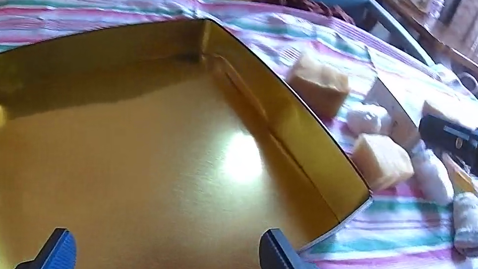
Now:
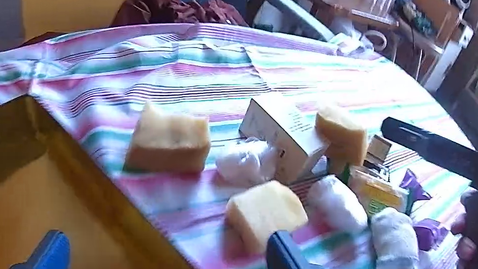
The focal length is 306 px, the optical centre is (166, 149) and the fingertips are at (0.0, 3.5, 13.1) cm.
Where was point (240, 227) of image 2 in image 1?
[366, 160]
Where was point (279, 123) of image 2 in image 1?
[396, 99]
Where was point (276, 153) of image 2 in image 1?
[391, 122]
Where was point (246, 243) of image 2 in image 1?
[365, 176]
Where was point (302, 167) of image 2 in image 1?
[409, 138]
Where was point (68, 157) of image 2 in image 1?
[233, 76]
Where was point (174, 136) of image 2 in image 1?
[324, 79]
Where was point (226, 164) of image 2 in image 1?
[354, 117]
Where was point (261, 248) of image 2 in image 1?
[382, 176]
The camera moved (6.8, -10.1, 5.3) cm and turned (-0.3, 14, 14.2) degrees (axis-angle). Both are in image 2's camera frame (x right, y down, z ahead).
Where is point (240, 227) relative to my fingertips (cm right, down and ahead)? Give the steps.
Same point in image 1: (366, 160)
Lens distortion: too large to triangulate
Depth: about 25.7 cm
Right of the camera: about 6.5 cm
Down from the camera: about 6.9 cm
From the fingertips = (right, down, depth) - fingertips = (6.5, 6.9, 25.7) - (0.0, 3.5, 13.1) = (6.5, 3.4, 12.6) cm
Between the fingers? no
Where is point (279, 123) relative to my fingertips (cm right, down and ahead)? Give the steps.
Same point in image 1: (396, 99)
Lens distortion: too large to triangulate
Depth: about 32.0 cm
Right of the camera: about 12.4 cm
Down from the camera: about -2.9 cm
From the fingertips = (right, down, depth) - fingertips = (12.4, -2.9, 32.0) - (0.0, 3.5, 13.1) = (12.4, -6.4, 18.9) cm
Between the fingers? no
